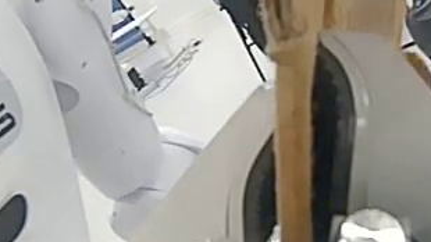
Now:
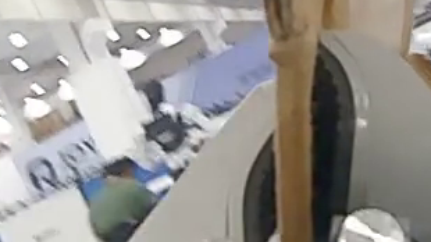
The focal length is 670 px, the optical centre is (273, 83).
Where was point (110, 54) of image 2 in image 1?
out of view
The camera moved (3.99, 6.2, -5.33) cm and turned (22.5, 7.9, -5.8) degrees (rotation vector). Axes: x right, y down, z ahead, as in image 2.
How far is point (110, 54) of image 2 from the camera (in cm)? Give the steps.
Match in image 1: out of view, so can't triangulate
Estimated depth ≈ 645.4 cm
